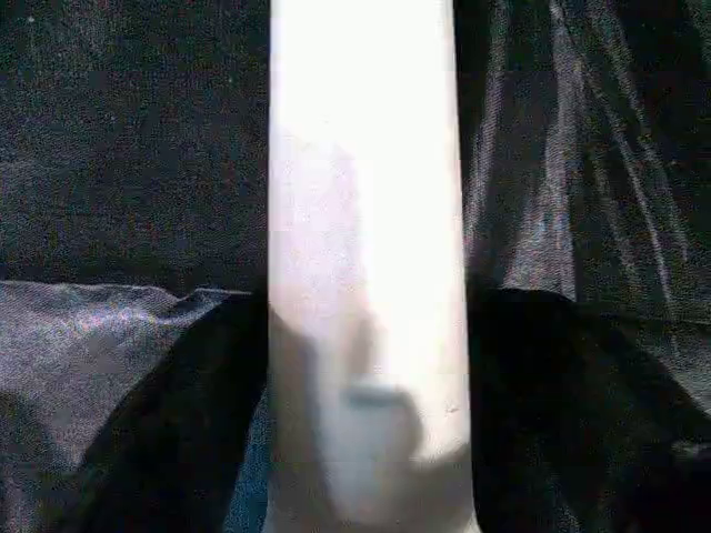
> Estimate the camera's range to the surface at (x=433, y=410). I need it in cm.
8 cm.
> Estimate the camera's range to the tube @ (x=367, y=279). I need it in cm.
8 cm.
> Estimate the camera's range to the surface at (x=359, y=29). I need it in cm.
9 cm.
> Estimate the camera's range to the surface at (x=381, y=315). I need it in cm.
8 cm.
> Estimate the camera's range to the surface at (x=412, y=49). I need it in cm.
9 cm.
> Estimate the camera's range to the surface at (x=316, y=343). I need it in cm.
8 cm.
